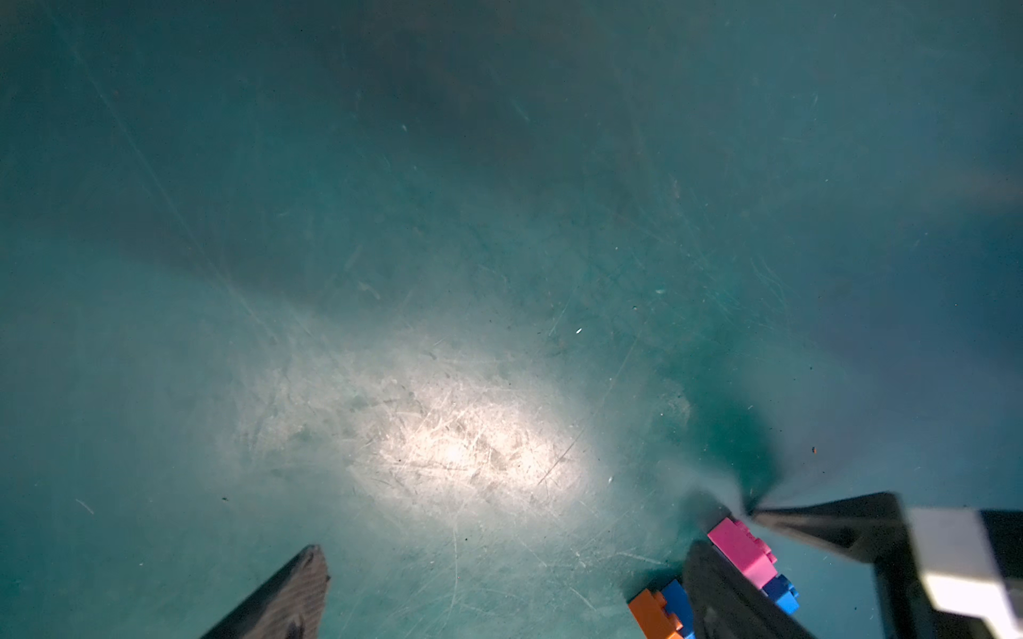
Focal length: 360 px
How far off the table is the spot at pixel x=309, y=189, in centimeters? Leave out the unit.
0.0

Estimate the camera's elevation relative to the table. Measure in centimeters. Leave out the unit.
14.6

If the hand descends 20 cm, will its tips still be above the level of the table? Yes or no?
No

